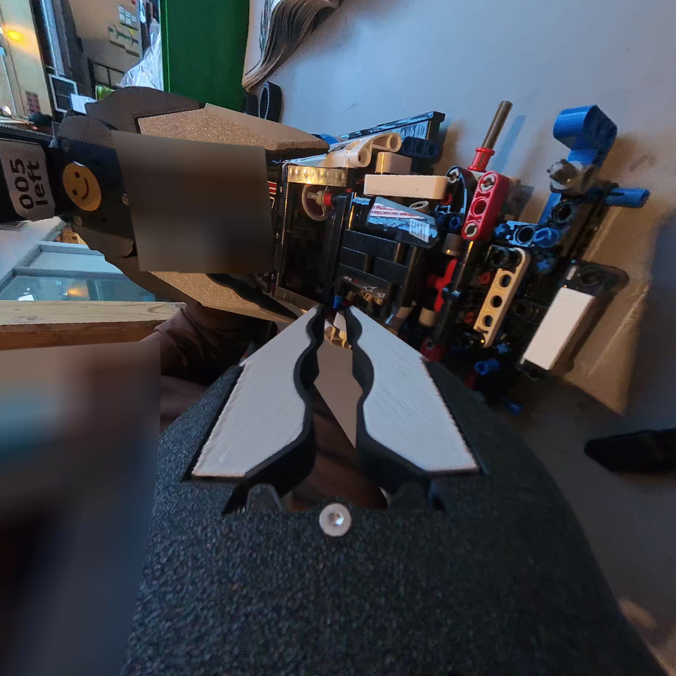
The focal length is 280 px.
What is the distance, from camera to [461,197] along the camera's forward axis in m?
0.110

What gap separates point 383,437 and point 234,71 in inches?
21.60

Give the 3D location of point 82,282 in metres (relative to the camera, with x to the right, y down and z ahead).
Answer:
(-3.486, -0.753, 3.876)

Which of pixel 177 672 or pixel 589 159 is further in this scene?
pixel 589 159

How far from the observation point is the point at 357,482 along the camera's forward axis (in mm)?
308

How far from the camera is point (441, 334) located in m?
0.116

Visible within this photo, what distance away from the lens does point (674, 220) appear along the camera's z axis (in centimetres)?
8.2

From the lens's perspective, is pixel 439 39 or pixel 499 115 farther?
pixel 439 39

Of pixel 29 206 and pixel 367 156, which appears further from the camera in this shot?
pixel 29 206

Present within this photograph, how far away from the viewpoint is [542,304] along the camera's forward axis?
97mm

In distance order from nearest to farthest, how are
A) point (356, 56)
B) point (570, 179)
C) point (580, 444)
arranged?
1. point (570, 179)
2. point (580, 444)
3. point (356, 56)

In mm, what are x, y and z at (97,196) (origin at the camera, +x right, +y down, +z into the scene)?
(-143, -84, 168)

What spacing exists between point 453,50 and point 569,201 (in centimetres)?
11.0

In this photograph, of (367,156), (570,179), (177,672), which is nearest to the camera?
(177,672)

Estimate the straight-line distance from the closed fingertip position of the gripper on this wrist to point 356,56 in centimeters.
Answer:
19.3

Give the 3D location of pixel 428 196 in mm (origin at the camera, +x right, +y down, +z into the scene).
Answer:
(36, -56, 113)

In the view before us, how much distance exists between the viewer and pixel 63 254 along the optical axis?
414.4cm

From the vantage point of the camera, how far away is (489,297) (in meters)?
0.106

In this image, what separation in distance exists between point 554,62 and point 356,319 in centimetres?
11.9

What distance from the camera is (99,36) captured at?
451.6cm

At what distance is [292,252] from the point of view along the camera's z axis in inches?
6.59

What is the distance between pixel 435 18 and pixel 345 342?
0.571 ft

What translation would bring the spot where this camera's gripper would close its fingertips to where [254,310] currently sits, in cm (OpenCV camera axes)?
(-5.2, -0.3, 2.6)

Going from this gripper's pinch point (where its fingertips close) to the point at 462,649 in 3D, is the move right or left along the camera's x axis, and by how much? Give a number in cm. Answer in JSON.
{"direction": "right", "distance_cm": 1.7}

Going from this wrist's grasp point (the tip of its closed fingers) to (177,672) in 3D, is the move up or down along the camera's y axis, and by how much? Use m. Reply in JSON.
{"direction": "down", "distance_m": 0.057}

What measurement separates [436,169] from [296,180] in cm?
7.4

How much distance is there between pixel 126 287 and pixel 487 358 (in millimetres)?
5222
